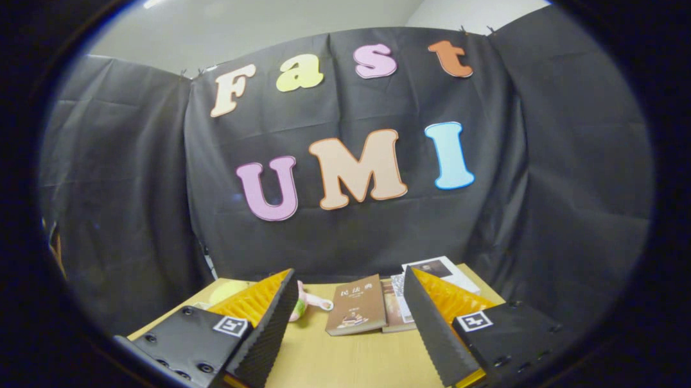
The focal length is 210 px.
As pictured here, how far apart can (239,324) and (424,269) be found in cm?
65.7

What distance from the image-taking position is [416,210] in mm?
849

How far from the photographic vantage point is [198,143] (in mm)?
1010

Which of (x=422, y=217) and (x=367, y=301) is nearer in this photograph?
(x=367, y=301)

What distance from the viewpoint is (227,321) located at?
6.7cm

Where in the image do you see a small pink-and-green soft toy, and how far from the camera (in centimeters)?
(305,301), 57.3 centimeters

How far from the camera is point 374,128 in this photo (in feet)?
2.915

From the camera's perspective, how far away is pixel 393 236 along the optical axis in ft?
2.840

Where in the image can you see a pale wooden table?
(334, 376)

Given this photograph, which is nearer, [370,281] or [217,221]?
[370,281]

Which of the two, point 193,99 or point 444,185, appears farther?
point 193,99

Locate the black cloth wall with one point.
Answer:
(129,208)

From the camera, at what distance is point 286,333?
487mm

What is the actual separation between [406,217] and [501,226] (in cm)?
46.5

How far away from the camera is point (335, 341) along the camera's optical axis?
1.440 ft

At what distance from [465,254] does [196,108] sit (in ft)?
6.009

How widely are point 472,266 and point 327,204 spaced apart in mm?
751

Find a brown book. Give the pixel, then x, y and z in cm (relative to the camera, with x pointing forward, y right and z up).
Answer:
(357, 306), at (53.5, 3.2, -37.8)

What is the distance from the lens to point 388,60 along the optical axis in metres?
0.902

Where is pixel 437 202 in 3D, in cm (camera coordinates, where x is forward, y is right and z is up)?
(82.9, 38.5, -4.1)

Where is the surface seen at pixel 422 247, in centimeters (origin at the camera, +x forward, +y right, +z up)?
(83.4, 32.9, -26.3)
